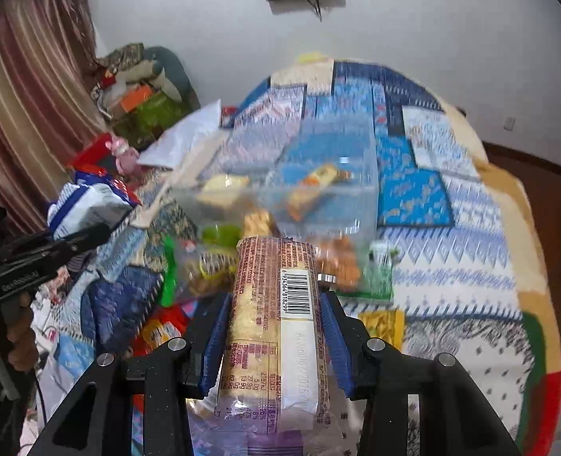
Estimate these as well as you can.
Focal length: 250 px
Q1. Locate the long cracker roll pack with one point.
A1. [264, 277]

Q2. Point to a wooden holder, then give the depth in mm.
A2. no wooden holder in this image

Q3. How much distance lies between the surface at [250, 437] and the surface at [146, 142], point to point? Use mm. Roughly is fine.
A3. 1758

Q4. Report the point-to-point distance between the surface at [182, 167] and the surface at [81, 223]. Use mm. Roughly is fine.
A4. 393

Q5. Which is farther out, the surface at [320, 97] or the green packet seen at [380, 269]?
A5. surface at [320, 97]

